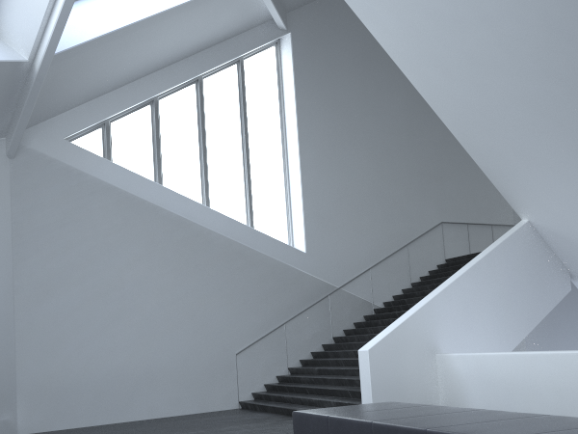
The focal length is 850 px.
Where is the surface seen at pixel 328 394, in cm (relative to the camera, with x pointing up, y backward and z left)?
(-356, -1699, -80)

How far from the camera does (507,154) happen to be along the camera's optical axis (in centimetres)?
1605

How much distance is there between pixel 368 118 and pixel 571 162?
32.6 feet

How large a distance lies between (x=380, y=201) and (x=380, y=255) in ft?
4.99

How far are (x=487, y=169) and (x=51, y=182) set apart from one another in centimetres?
905

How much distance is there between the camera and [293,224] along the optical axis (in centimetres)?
2234

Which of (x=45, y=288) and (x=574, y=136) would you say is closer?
(x=574, y=136)

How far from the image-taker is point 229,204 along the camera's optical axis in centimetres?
2143

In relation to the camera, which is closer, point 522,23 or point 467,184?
point 522,23

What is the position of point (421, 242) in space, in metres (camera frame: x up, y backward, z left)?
(-0.74, -24.51, -3.80)

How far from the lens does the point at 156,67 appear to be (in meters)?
19.9

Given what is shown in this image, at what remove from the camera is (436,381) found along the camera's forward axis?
49.3ft

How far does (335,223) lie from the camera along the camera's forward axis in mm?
22654

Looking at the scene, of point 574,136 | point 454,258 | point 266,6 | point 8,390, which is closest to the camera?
point 574,136

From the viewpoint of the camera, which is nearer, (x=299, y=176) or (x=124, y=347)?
(x=124, y=347)

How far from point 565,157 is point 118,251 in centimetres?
958

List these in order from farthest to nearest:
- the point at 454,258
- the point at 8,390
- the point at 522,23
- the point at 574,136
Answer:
1. the point at 454,258
2. the point at 8,390
3. the point at 574,136
4. the point at 522,23

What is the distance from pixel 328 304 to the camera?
869 inches

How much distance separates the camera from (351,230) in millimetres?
22953

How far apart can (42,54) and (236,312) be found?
25.2 feet

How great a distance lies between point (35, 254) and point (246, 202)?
19.5 feet

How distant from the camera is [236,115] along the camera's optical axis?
22.0 m

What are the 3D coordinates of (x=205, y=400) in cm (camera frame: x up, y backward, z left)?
(-420, -1944, 191)
